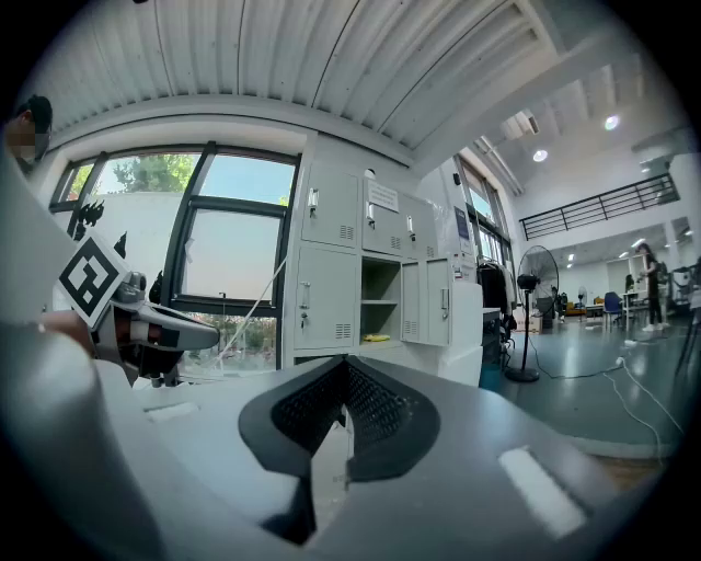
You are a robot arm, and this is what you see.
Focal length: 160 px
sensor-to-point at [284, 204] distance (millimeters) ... 1362
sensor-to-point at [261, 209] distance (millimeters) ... 1251
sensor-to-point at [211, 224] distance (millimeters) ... 1105
